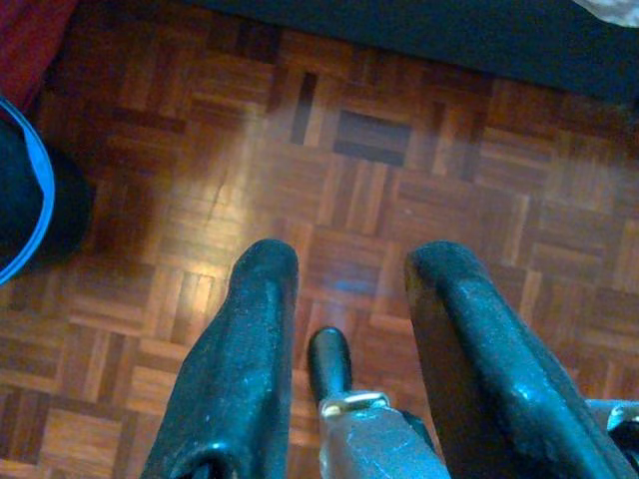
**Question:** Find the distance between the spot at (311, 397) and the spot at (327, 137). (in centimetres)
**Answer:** 44.9 centimetres

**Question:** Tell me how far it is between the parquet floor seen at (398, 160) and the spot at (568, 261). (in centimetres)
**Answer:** 35.6 centimetres

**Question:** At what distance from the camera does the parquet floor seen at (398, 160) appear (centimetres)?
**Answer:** 70.6 centimetres

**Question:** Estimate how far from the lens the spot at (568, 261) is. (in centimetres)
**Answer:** 71.6 centimetres

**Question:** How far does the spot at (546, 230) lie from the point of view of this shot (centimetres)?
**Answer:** 71.7 centimetres

